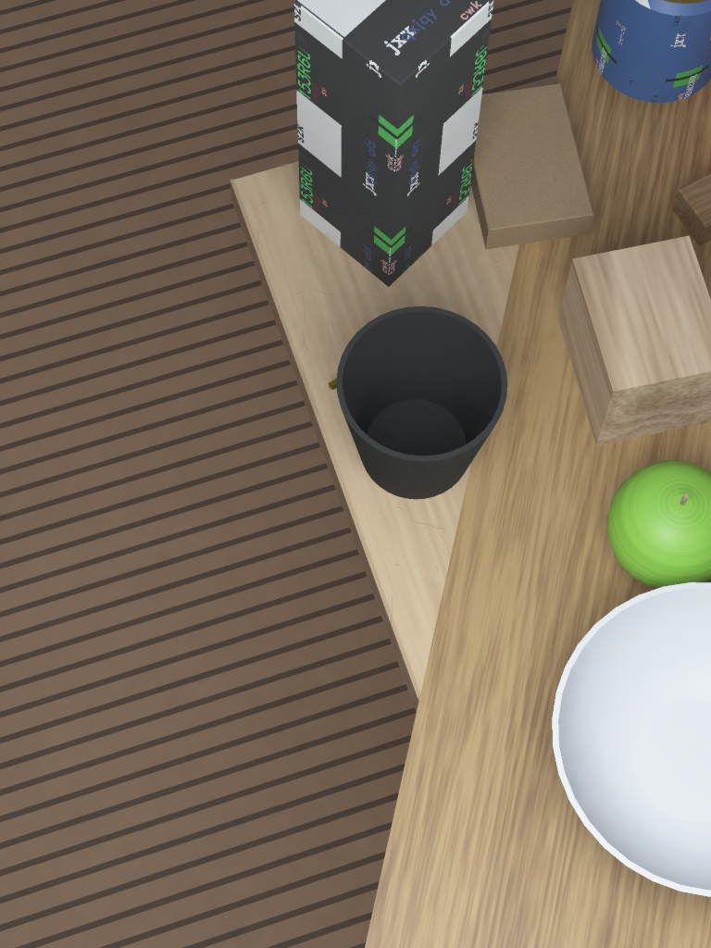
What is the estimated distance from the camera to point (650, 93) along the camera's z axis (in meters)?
1.132

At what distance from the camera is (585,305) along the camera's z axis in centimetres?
101.8

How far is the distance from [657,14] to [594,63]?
0.096 m

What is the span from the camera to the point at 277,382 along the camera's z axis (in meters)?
1.906

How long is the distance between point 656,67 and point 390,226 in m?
0.196

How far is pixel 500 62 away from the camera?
6.731 feet

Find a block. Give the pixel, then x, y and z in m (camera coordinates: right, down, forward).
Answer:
(640, 339), at (0.147, -0.070, 1.008)

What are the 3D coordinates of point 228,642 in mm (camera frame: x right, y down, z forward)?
(-118, 157, 1804)

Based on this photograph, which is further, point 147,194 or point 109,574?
point 147,194

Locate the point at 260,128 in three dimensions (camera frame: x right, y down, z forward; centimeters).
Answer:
(-9.8, -35.8, 201.7)

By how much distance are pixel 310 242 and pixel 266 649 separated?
2.478 feet

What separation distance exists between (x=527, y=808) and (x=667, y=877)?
85 mm

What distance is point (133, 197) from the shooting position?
1.984m

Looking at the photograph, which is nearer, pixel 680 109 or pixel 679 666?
pixel 679 666

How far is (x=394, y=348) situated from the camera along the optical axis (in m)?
1.023

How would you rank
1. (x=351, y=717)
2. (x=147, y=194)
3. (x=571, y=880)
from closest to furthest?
(x=571, y=880) < (x=351, y=717) < (x=147, y=194)

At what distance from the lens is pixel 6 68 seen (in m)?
2.042

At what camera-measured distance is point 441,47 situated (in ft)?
3.020
